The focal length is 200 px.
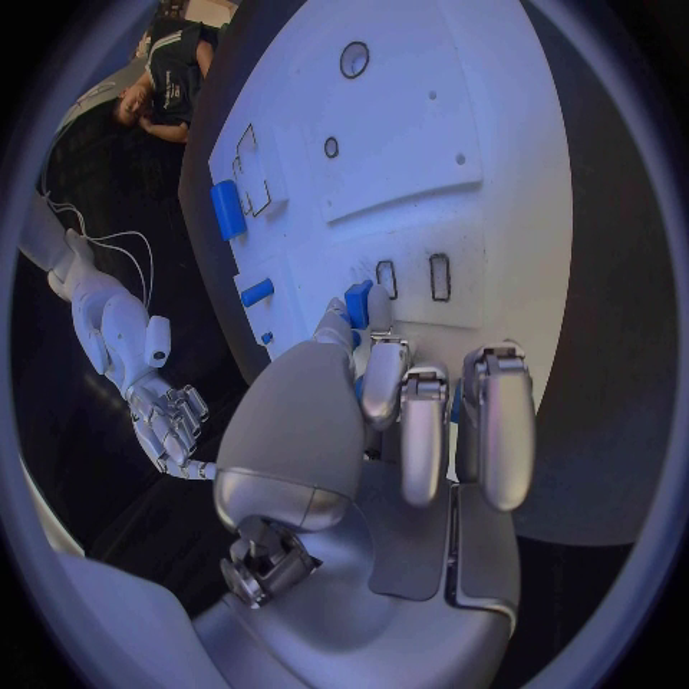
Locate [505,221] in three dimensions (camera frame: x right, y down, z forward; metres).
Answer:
(0.082, -0.051, 0.073)

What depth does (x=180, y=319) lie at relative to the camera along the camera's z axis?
0.73 metres

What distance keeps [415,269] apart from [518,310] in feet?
0.22

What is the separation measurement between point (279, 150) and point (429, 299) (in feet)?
0.54

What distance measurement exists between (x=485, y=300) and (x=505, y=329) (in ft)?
0.07

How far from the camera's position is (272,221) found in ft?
0.59

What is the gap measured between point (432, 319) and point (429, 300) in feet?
0.04

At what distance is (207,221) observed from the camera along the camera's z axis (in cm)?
30.5

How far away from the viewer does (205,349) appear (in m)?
0.81

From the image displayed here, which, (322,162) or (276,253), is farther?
(276,253)

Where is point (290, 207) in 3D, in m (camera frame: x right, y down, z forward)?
(-0.052, -0.101, 0.157)

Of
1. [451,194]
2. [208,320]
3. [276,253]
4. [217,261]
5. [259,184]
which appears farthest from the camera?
[208,320]

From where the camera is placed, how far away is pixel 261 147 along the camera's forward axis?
0.418ft

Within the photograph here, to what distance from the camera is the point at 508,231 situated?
2.93 inches

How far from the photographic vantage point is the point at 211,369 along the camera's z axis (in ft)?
2.75

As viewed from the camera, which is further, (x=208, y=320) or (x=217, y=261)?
(x=208, y=320)

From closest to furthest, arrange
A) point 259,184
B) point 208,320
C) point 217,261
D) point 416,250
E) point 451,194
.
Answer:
point 451,194
point 416,250
point 259,184
point 217,261
point 208,320

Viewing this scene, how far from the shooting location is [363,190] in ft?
0.35

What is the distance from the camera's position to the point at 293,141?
0.401 ft

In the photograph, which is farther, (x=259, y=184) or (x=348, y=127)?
(x=259, y=184)

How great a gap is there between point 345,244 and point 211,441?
99.3 centimetres

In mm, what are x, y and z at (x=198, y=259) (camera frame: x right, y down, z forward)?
(-426, -199, 440)

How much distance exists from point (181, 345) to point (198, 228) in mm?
626
